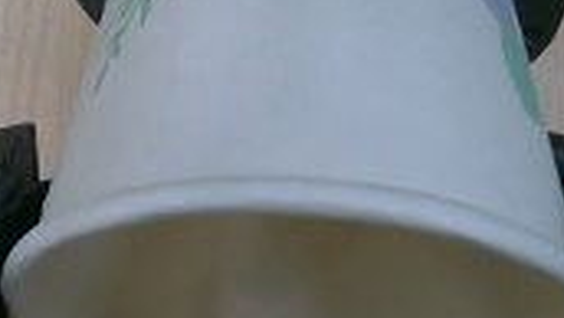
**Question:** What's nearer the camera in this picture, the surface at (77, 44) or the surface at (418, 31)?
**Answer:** the surface at (418, 31)

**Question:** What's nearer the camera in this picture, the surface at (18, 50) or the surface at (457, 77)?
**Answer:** the surface at (457, 77)

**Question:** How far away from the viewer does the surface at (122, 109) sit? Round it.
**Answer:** about 6 centimetres

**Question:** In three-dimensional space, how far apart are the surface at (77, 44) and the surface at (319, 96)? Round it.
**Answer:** about 13 centimetres

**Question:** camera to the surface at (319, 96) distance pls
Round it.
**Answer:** about 6 centimetres

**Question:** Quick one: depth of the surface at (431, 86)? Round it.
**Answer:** about 6 centimetres

